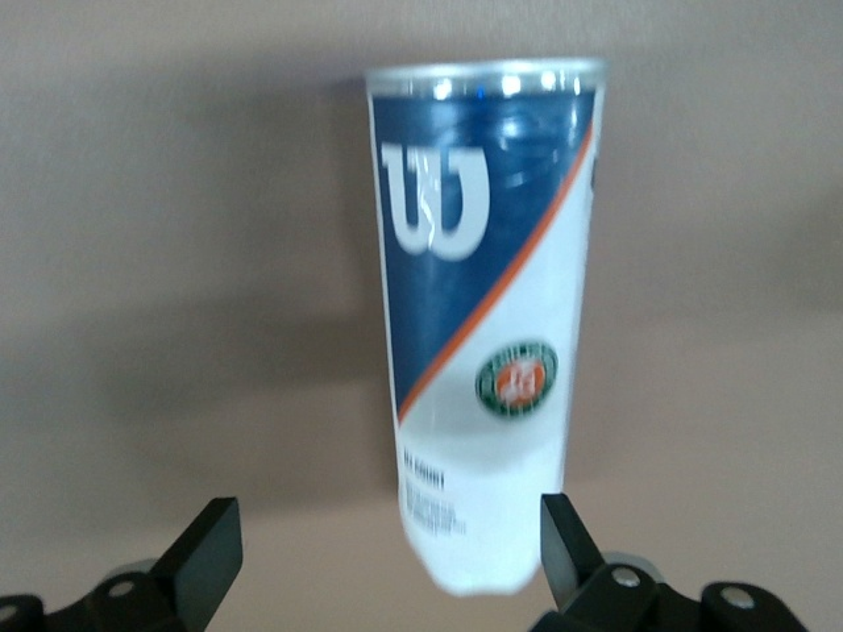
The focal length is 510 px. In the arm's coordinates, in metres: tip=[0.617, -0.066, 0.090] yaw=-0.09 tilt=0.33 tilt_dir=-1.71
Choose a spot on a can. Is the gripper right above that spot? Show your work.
Can: at (484, 148)
Spot straight below the gripper: (396, 435)
Error right in the image ≈ 0.027 m
Error up in the image ≈ 0.107 m
Image right, in the arm's axes = (cos(yaw), sin(yaw)) = (cos(-0.09), sin(-0.09)) = (0.996, -0.090)
Image up, in the arm's axes = (-sin(yaw), cos(yaw)) = (0.090, 0.996)
Move = error right × image right + error up × image up = 0.027 × (0.996, -0.090) + 0.107 × (0.090, 0.996) = (0.037, 0.104) m
Target = tip + move = (0.617, -0.066) + (0.037, 0.104) = (0.654, 0.038) m
Length of the move = √(0.037² + 0.104²) = 0.110 m
Lined up (within 0.02 m)? 0.110 ≥ 0.02, so no
